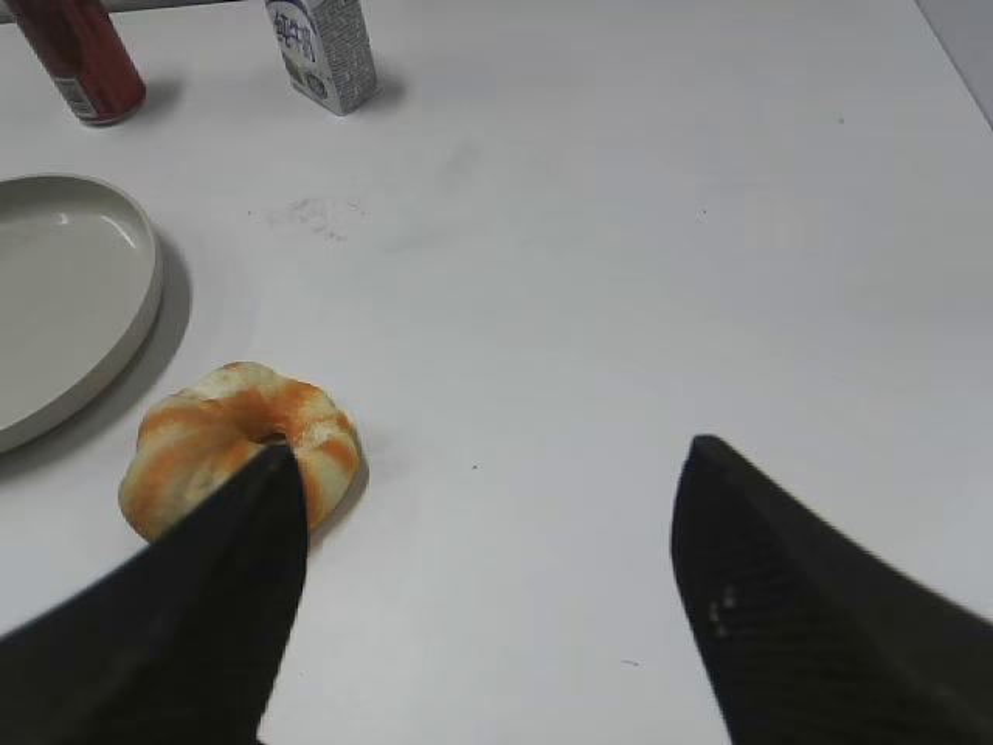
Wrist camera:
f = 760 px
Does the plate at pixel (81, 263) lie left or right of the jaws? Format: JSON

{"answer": "left"}

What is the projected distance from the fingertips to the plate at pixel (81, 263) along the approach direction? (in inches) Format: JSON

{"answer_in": 14.1}

